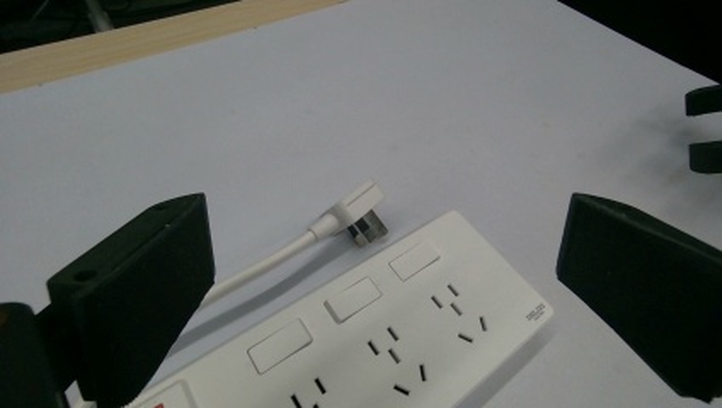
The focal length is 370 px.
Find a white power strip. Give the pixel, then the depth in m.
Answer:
[383,335], 0.190 m

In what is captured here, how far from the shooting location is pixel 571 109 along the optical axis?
1.190ft

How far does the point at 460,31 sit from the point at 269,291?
0.371 meters

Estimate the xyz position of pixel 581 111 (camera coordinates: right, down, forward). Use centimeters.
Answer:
(21.8, -9.2, 36.3)

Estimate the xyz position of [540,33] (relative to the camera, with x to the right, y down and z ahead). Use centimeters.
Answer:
(21.9, -21.0, 44.9)

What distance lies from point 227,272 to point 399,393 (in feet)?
0.404

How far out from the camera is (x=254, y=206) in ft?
0.848

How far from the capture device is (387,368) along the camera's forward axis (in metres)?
0.181

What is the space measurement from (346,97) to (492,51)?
0.191 metres

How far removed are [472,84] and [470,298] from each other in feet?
0.797

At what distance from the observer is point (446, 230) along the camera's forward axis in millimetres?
233

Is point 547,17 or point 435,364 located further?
point 547,17

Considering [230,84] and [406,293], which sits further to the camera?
[230,84]

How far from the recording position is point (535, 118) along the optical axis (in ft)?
1.141

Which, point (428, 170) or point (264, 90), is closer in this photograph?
point (428, 170)

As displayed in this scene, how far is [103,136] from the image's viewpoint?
281 millimetres

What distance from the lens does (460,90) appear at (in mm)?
360

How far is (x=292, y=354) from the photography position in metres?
0.180
